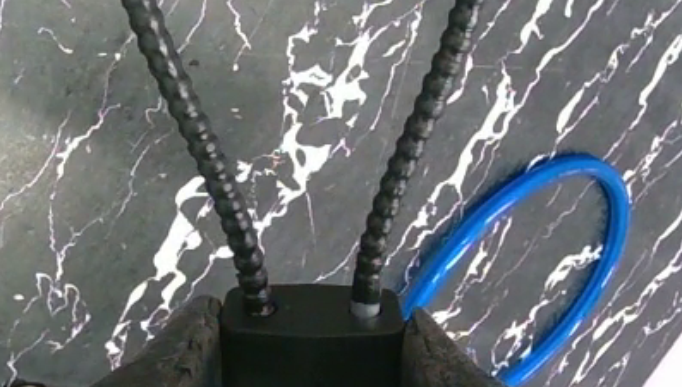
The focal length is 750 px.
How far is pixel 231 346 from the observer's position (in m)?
0.128

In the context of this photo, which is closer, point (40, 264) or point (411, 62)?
point (40, 264)

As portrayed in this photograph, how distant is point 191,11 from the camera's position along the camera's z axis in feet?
0.894

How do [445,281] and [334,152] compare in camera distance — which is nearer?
[334,152]

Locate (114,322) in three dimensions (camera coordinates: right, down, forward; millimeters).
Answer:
(-97, 55, 313)

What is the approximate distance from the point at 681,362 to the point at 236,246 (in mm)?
667

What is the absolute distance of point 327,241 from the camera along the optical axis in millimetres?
365

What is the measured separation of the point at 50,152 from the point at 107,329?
0.087m

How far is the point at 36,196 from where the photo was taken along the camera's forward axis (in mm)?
269

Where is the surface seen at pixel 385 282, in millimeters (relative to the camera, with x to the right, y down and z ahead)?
(24, 49, 405)

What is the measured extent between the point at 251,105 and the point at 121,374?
0.213 meters

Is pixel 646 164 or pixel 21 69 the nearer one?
pixel 21 69

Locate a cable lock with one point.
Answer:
[313, 374]

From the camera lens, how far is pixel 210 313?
0.135m

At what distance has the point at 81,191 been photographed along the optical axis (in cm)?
27.9

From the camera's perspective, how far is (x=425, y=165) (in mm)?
380

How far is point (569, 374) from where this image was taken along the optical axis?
0.583 m

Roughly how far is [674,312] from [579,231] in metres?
0.216
